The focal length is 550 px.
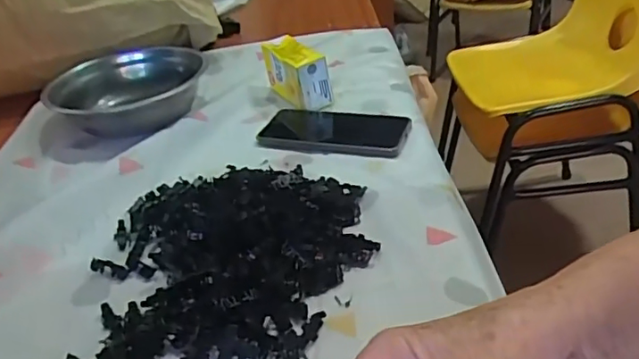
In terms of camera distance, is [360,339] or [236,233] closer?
[360,339]

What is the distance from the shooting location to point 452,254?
437 millimetres

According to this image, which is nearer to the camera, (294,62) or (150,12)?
(294,62)

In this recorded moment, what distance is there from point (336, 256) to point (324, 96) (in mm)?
296

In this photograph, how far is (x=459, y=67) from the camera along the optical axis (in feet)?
3.98

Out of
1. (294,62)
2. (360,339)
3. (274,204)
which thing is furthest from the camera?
(294,62)

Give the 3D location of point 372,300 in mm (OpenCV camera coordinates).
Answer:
(39, 89, 404)

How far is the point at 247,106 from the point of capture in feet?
2.29

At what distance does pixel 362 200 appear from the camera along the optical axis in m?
0.51

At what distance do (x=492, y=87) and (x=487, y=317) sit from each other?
1.06 m

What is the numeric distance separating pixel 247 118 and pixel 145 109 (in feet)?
0.40

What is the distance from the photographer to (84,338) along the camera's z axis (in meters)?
0.41

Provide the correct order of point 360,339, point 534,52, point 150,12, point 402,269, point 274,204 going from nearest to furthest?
point 360,339
point 402,269
point 274,204
point 150,12
point 534,52

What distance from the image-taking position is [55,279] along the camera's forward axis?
0.47 metres

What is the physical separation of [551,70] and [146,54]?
0.90 metres

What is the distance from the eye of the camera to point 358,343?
37.4 cm

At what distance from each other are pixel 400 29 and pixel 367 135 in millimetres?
1801

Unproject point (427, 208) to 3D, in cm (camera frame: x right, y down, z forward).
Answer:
(9.5, 2.6, 48.7)

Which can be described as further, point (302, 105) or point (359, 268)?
point (302, 105)

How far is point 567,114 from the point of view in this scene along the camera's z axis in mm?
1016

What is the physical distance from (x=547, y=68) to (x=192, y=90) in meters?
0.87

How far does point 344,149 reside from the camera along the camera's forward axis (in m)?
0.58

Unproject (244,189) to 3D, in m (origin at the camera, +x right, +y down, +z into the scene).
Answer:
(-0.068, 0.009, 0.503)
